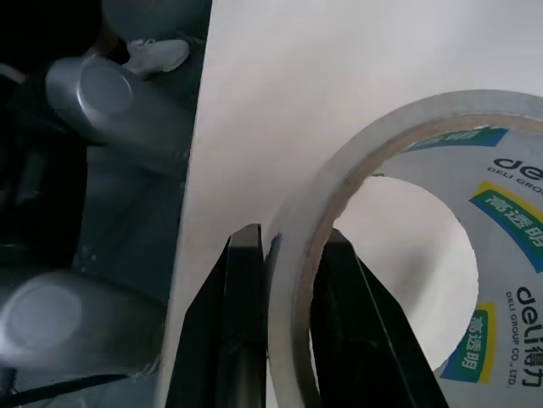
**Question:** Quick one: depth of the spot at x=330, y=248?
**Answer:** 7 centimeters

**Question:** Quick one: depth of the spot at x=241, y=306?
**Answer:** 6 centimeters

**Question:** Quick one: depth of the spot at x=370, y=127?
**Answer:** 7 centimeters

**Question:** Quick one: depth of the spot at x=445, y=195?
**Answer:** 11 centimeters

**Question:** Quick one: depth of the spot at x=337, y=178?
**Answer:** 7 centimeters

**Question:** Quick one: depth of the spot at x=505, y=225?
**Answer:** 10 centimeters

